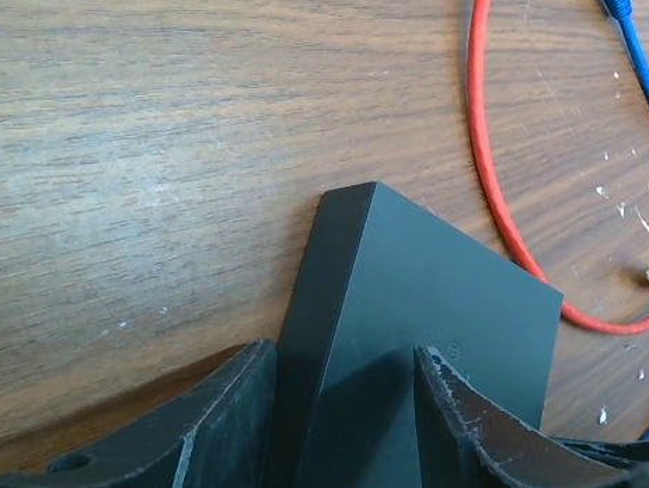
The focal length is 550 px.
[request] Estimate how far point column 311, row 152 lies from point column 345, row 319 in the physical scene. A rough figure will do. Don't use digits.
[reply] two inches
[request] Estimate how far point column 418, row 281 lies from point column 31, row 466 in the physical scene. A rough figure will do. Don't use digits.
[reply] four inches
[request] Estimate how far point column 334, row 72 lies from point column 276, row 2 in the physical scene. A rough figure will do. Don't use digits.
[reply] one inch
